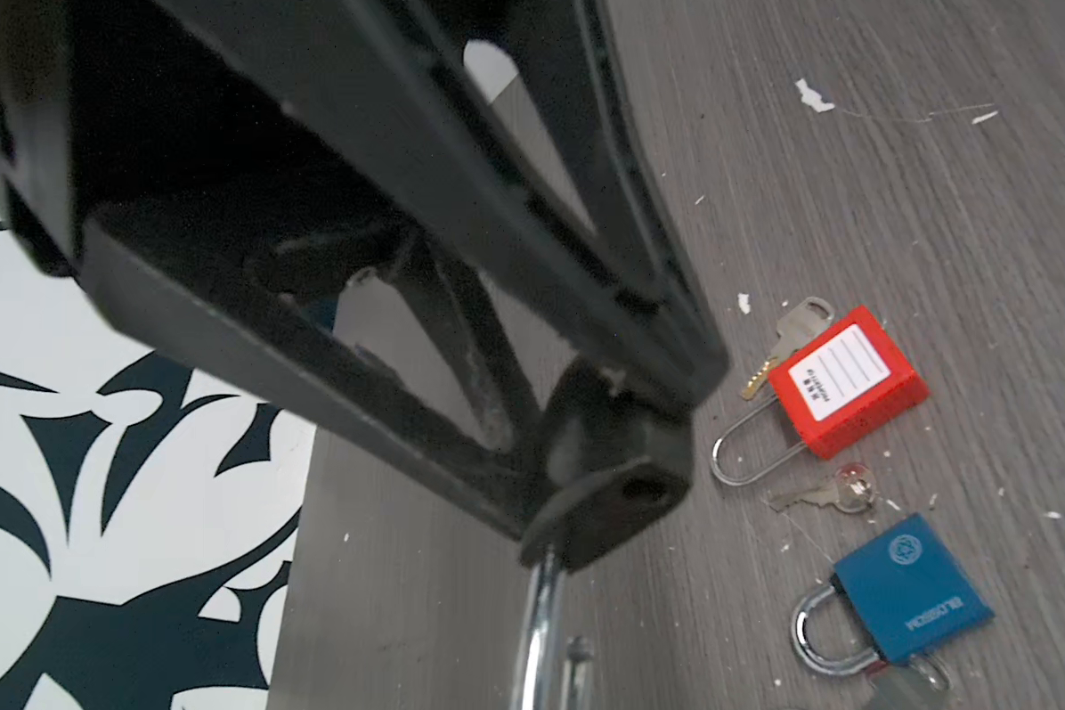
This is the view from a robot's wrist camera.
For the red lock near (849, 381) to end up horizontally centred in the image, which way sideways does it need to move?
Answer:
left
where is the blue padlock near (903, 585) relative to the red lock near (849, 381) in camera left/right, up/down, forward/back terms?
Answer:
right: 2 millimeters, down: 68 millimeters, back: 30 millimeters
